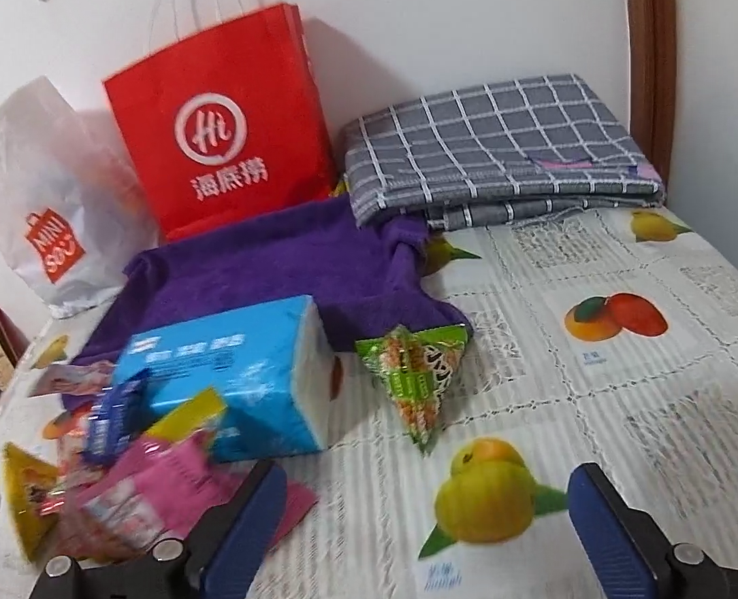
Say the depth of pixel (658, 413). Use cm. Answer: About 19.9 cm
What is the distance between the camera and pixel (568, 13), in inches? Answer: About 17.4 in
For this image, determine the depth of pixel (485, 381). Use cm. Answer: About 25.6 cm
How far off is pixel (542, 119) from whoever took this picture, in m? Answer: About 0.471 m
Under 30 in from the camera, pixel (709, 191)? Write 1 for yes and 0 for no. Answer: 1
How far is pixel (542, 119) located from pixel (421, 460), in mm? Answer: About 452 mm
